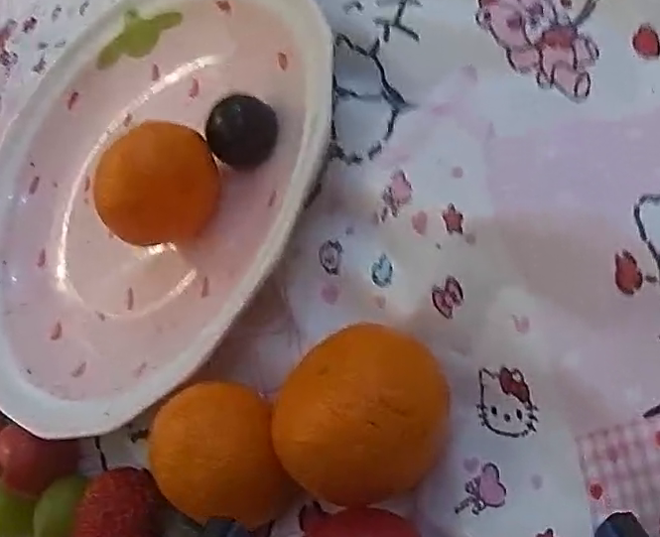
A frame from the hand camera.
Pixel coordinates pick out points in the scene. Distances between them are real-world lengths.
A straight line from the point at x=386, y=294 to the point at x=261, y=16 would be 13 centimetres long.
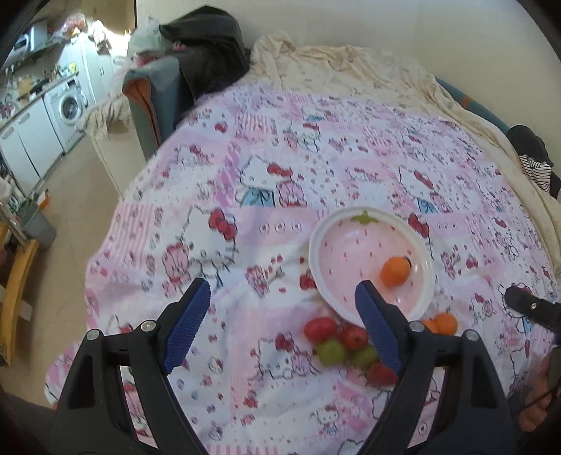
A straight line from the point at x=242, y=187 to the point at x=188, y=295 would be 25 centimetres long.
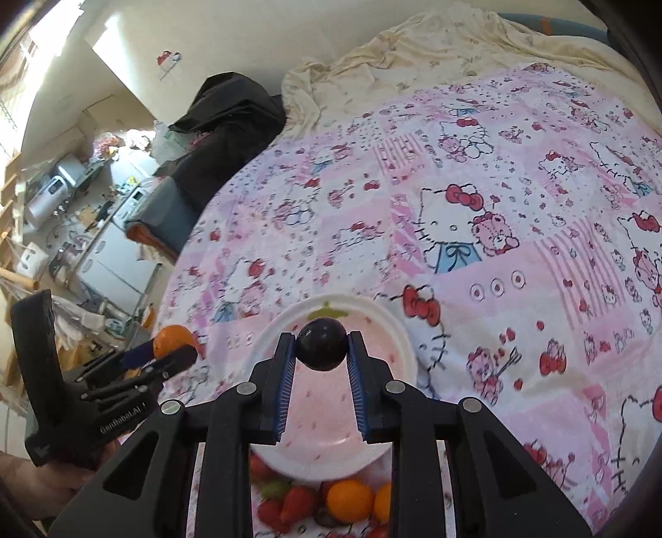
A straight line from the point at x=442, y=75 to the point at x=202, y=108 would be 102 centimetres long.
